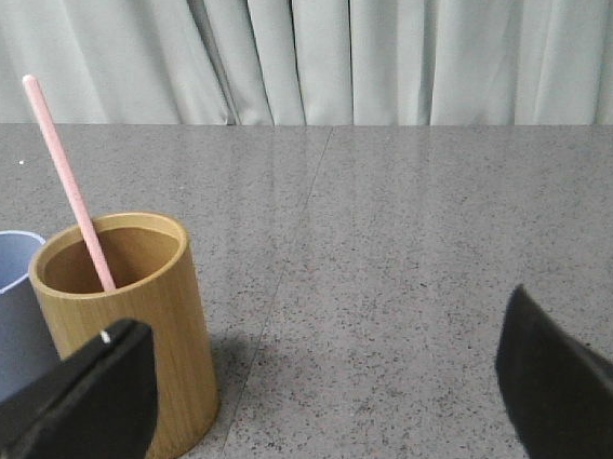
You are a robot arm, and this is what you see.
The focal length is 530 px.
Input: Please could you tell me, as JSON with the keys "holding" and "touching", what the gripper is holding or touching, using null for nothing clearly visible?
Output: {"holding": null, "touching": null}
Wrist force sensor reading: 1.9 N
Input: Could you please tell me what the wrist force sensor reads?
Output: The wrist force sensor reads 1.9 N.
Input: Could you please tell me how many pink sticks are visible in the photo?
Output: There is one pink stick visible in the photo.
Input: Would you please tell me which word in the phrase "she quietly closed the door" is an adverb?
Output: The adverb in that phrase is "quietly".
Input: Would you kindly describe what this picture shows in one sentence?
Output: The picture shows a speckled grey surface with a tan cup holding a thin pink stick and a bluish-grey cup beside it on the left, pale curtains behind, and dark blurry gripper fingers in the foreground.
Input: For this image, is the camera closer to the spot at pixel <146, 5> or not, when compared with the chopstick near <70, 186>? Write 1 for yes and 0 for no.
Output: 0
